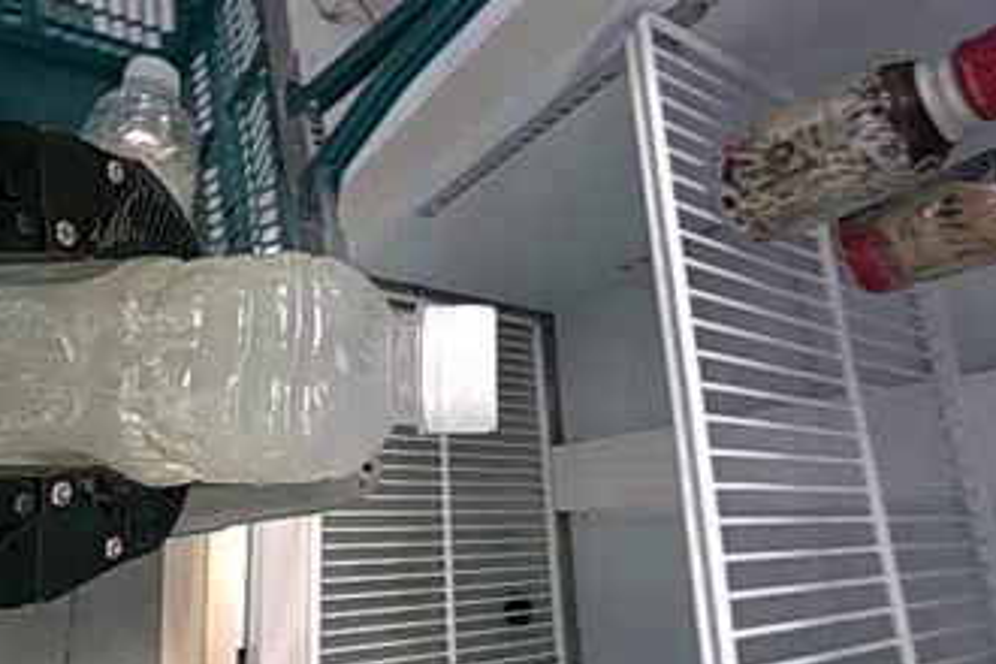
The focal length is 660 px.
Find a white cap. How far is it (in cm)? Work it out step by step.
Position in the image: (460, 327)
Opposite edges: (458, 306), (458, 433)
Size in pixels = 433 − 306 = 127 px
Real size ≈ 3.0 cm
Distance from the camera = focal length × real size ÷ size in pixels = 660 × 3.0 ÷ 127 = 15.6 cm
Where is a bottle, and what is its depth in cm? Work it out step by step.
Position in the image: (218, 369)
Opposite edges: (175, 260), (180, 480)
Size in pixels = √((180 − 175)² + (480 − 260)²) = 220 px
Real size ≈ 5.1 cm
Distance from the camera = focal length × real size ÷ size in pixels = 660 × 5.1 ÷ 220 = 15.3 cm
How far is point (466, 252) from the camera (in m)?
0.731
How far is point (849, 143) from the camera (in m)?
0.314
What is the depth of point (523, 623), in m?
0.807
